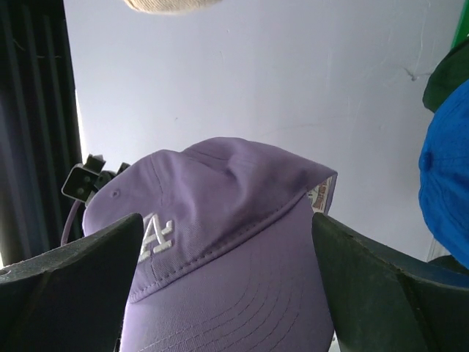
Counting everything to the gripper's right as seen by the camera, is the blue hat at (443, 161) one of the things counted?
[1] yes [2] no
1
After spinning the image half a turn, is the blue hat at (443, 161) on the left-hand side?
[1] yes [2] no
1
